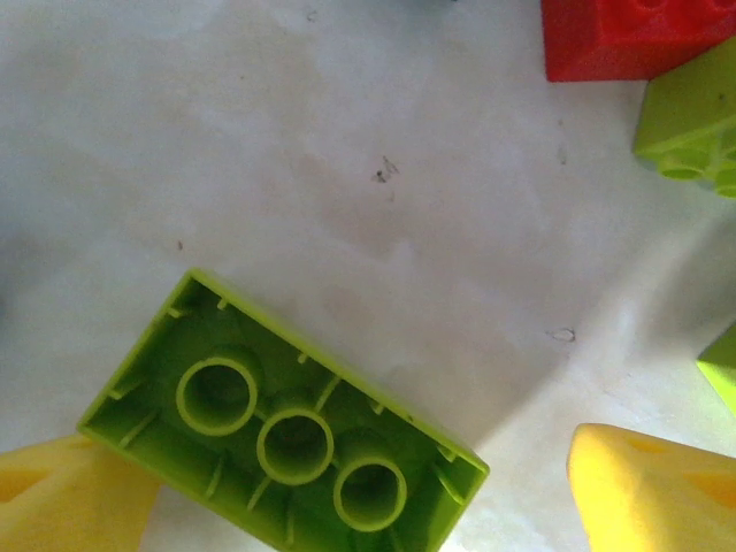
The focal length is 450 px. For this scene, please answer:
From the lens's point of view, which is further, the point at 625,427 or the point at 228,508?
the point at 625,427

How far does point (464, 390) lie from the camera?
10.4 cm

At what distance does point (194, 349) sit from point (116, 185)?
0.038 m

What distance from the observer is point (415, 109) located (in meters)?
0.102

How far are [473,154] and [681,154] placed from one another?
46 mm

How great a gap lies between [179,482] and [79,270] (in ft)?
0.158

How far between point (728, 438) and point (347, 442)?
0.100m

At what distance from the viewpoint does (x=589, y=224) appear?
0.355 feet

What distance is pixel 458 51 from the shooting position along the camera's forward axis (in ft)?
0.340

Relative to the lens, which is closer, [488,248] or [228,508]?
[228,508]

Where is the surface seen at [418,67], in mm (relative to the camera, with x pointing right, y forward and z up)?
(13, 102, 48)

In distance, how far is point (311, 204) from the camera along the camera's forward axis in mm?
99

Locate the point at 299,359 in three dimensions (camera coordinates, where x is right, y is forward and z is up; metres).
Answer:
(-0.010, 0.076, -0.013)

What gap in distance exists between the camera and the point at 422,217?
10.2 cm

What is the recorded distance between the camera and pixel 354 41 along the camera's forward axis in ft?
0.329

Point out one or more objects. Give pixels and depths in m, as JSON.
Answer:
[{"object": "upturned lime brick", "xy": [289, 437], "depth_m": 0.091}]

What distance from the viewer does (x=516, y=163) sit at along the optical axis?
10.6 cm
